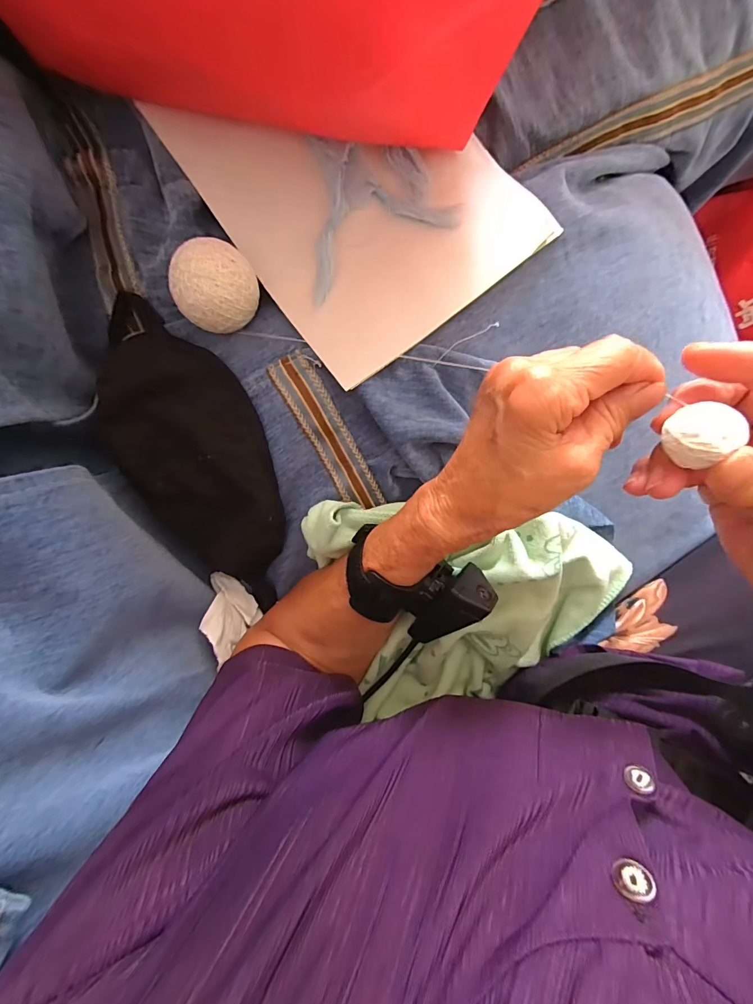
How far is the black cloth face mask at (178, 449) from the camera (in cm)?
29.5
